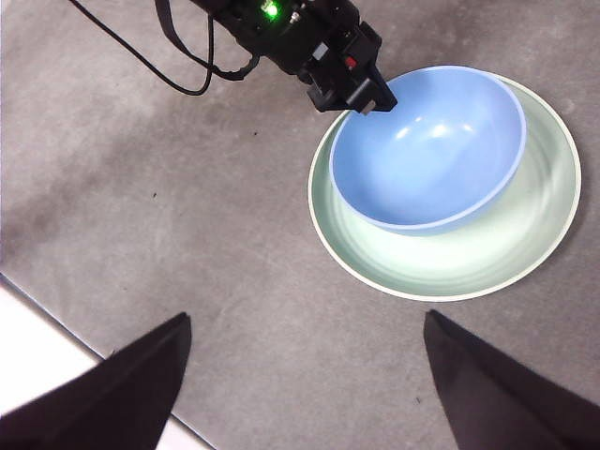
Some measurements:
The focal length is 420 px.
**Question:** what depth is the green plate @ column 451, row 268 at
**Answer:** roughly 31.8 cm

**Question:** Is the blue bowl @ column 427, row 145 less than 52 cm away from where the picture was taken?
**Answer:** yes

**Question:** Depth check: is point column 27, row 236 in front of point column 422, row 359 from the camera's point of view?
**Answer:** no

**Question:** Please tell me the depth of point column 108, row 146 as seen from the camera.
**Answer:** roughly 48.1 cm

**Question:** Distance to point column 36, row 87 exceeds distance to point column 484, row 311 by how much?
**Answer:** roughly 25.9 cm

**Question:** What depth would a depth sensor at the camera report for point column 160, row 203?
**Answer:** roughly 42.7 cm

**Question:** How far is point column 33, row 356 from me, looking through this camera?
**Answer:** roughly 40.3 cm

